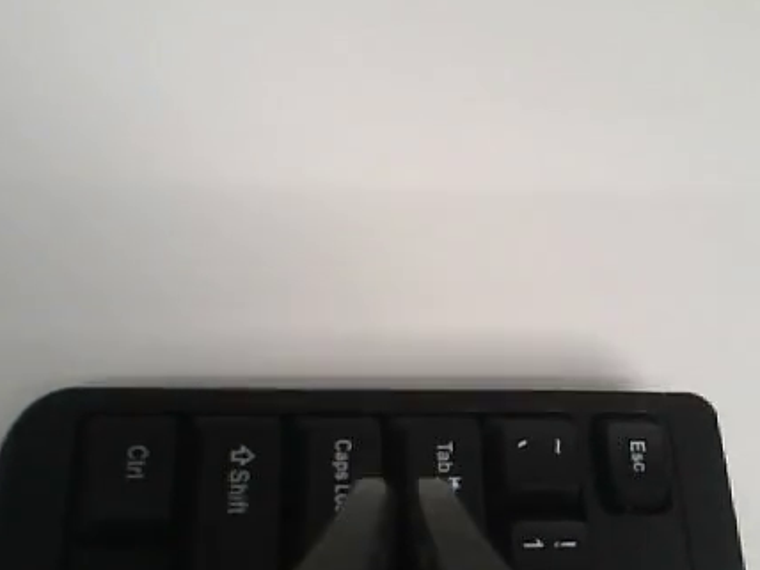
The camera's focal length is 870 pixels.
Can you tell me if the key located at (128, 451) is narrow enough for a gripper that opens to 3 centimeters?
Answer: yes
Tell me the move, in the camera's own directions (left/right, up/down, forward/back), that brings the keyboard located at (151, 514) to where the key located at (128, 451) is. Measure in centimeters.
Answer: left 0.6 centimeters, up 1.0 centimeters, forward 0.5 centimeters
